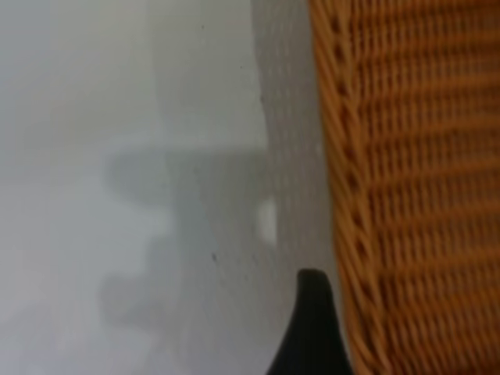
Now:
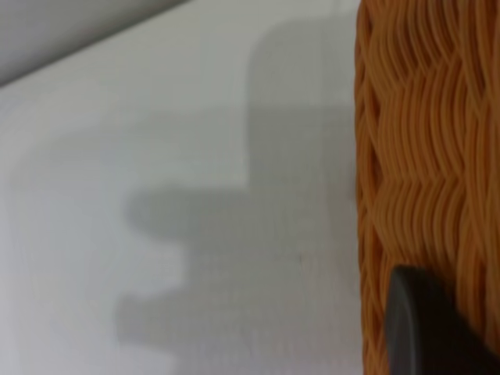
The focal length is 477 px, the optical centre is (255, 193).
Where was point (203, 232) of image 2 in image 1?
[170, 57]
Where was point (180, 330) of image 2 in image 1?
[138, 156]
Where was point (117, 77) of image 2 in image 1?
out of view
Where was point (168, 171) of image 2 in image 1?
out of view
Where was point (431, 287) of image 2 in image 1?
on the gripper
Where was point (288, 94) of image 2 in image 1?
out of view
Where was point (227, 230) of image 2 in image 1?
[196, 58]
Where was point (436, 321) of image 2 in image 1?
on the gripper
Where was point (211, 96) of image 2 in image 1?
out of view
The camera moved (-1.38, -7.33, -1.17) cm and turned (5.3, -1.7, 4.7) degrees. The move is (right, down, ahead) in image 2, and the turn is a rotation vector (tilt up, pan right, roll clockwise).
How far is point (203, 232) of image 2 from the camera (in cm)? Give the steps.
In image 1: (170, 57)
Lens distortion: small
Without the rotation = (170, 57) rotated by (-5.3, 1.7, -4.7) degrees = (177, 111)
Shift in y = 111 - 232 = -121 px
Pixels from centre = 111 - 193 = -82 px
Depth = (focal length · move down - pixels from centre · move ahead) / shift = (477 · (-7.33) - (-82) · (-1.17)) / (-121) = (-3496.41 - 95.94) / (-121) = -3592.35 / (-121) = 29.7 cm
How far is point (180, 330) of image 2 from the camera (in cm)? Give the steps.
In image 1: (138, 156)
Lens distortion: small
Without the rotation = (138, 156) rotated by (-5.3, 1.7, -4.7) degrees = (152, 209)
Shift in y = 209 - 330 = -121 px
Pixels from centre = 209 - 193 = 16 px
Depth = (focal length · move down - pixels from centre · move ahead) / shift = (477 · (-7.33) - 16 · (-1.17)) / (-121) = (-3496.41 - (-18.72)) / (-121) = -3477.69 / (-121) = 28.7 cm
